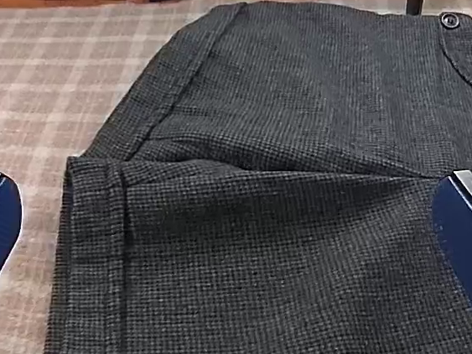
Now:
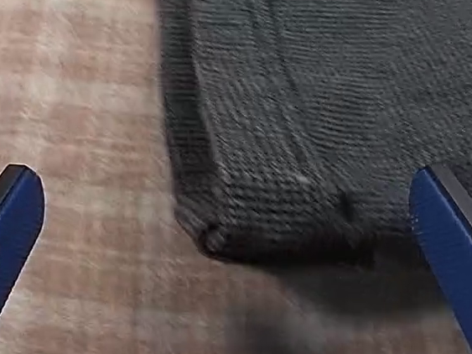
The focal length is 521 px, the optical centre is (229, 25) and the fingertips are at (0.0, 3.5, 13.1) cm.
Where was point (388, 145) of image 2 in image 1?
out of view
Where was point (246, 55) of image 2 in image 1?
out of view
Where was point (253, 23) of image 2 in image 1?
out of view
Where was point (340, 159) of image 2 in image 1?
out of view
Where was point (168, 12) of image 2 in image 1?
[47, 352]
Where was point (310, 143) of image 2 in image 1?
out of view
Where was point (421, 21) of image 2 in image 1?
out of view
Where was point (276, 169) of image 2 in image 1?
out of view
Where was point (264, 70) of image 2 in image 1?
out of view
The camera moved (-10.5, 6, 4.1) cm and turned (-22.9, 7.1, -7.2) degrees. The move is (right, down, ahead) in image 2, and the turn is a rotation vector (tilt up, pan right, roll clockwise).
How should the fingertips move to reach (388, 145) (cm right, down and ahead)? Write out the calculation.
Same point in image 1: out of view, so can't triangulate
Estimated depth ≈ 15.1 cm
Right of the camera ≈ 4.9 cm
Down from the camera ≈ 3.7 cm
From the fingertips = (right, down, depth) - fingertips = (4.9, 3.7, 15.1) - (0.0, 3.5, 13.1) = (4.9, 0.2, 2.0) cm
Would closing now pinch that exact spot? no
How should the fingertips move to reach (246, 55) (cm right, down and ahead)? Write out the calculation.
Same point in image 1: out of view, so can't triangulate
Estimated depth ≈ 16.8 cm
Right of the camera = (x - centre x) · depth / focal length = (246 - 229) · 16.8 / 521 = 0.5 cm
Down from the camera = (y - centre y) · depth / focal length = (55 - 25) · 16.8 / 521 = 1.0 cm
From the fingertips = (right, down, depth) - fingertips = (0.5, 1.0, 16.8) - (0.0, 3.5, 13.1) = (0.5, -2.5, 3.7) cm
Would closing now pinch that exact spot? no
